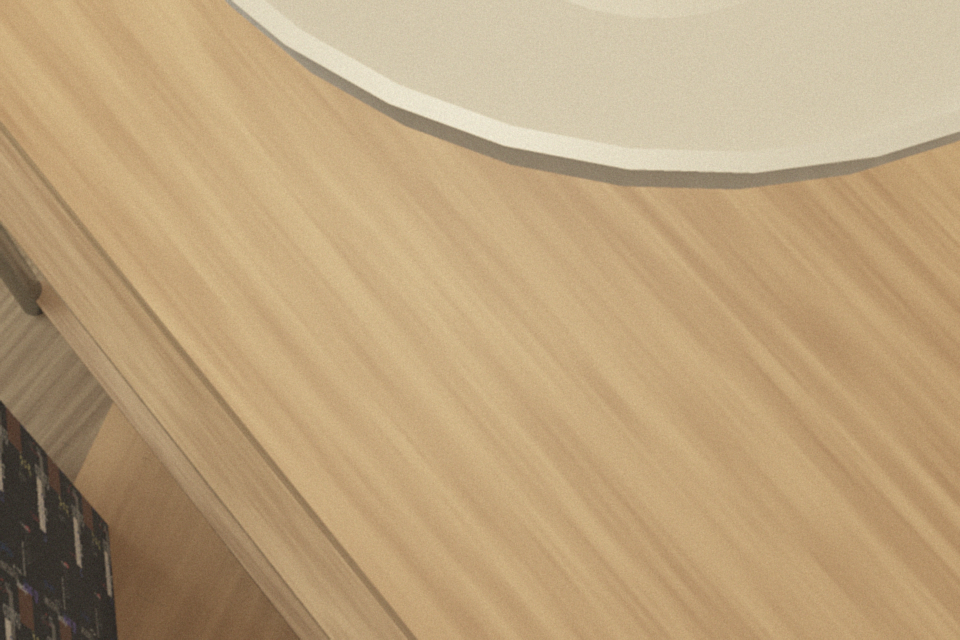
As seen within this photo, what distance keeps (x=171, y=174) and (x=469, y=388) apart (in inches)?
2.49

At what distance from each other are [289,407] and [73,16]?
8.2cm

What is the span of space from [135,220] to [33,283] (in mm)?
543

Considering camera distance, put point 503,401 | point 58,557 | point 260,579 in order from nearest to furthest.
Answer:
point 503,401 < point 58,557 < point 260,579

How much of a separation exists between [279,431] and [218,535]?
0.533 metres

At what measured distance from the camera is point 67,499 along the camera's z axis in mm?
734

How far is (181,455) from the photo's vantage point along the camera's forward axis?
0.817m

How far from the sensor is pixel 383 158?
30.9 cm

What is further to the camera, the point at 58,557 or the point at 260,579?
the point at 260,579

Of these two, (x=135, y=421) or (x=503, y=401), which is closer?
(x=503, y=401)

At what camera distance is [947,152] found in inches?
12.18

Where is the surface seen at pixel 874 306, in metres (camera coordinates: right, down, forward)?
(0.065, -0.002, 0.300)

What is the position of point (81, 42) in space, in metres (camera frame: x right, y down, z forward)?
(-0.069, -0.048, 0.316)

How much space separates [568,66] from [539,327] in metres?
0.045

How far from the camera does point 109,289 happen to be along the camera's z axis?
0.572 meters

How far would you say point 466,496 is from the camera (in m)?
0.290

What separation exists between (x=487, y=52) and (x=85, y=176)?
71mm

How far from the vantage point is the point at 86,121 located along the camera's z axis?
1.021ft

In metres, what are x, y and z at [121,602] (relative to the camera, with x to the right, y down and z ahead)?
(-0.160, 0.126, 0.812)

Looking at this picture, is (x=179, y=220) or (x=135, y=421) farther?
(x=135, y=421)

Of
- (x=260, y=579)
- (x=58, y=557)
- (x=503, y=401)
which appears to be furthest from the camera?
(x=260, y=579)

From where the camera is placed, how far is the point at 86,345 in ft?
2.737

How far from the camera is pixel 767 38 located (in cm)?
31.0
